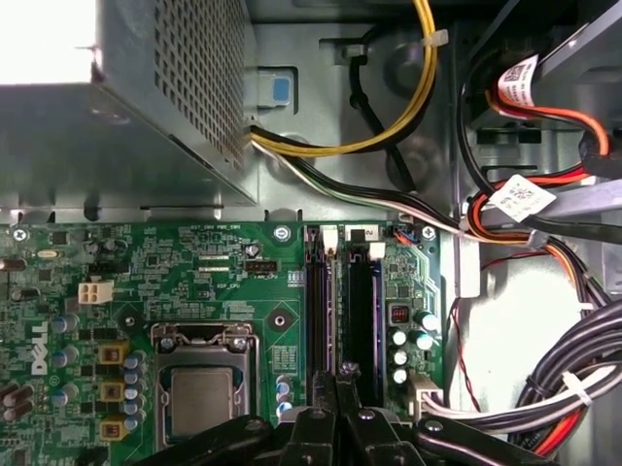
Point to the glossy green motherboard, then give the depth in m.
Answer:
(146,273), 0.193 m

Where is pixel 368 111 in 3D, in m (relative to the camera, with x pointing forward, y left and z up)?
(0.202, -0.031, 0.067)

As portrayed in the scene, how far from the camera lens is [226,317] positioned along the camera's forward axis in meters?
0.19

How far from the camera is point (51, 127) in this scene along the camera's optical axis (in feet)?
0.23

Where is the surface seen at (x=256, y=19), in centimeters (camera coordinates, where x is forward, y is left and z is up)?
(20.4, 2.9, 11.7)

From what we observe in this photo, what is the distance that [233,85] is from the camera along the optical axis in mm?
146

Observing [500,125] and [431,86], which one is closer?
[431,86]

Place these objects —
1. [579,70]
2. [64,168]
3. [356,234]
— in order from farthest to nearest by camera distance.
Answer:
1. [356,234]
2. [579,70]
3. [64,168]

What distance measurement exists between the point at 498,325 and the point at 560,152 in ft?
0.32

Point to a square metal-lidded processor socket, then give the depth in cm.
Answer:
(199, 382), 18.5 cm

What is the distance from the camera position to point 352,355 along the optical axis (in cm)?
18.4

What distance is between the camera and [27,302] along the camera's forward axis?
7.60 inches

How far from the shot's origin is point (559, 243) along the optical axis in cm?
16.7

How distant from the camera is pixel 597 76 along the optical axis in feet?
0.44

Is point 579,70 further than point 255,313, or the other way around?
point 255,313

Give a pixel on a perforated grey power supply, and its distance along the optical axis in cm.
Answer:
[146, 96], 6.8 cm

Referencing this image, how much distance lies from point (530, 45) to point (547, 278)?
0.13 metres

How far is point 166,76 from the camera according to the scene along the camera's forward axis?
0.254 ft

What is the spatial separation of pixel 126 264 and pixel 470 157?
16.5 cm

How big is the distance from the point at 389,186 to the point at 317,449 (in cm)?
14.6
